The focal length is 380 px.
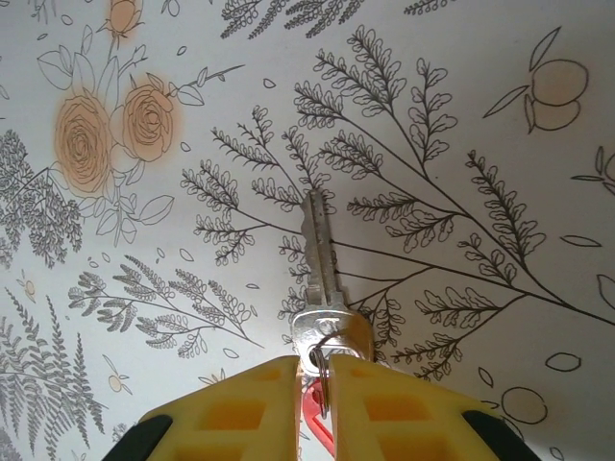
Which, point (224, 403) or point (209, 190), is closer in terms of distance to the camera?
point (224, 403)

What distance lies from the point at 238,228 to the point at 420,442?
0.259 feet

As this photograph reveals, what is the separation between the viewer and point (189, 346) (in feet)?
0.448

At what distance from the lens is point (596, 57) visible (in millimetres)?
69

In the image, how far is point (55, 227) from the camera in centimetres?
17.1

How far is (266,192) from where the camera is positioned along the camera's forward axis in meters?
0.110

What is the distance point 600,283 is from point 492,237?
0.071ft

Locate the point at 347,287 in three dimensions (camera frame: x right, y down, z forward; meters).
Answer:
(0.010, 0.016, 0.102)

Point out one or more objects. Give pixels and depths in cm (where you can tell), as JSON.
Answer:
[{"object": "key", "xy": [319, 274], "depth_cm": 10.4}, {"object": "red tag", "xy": [316, 423], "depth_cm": 11.1}, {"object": "small split ring", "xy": [322, 360]}]

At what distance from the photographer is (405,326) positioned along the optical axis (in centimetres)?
9.5

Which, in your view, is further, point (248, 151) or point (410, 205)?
point (248, 151)

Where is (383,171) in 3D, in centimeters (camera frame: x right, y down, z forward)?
(1.8, -1.4, 9.2)

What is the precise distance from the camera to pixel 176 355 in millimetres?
141

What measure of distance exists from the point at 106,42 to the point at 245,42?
0.065 m

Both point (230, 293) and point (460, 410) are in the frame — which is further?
point (230, 293)

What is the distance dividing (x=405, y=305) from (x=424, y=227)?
0.81 inches

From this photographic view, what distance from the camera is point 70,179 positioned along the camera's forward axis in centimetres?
15.9

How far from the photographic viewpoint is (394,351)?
3.84 inches
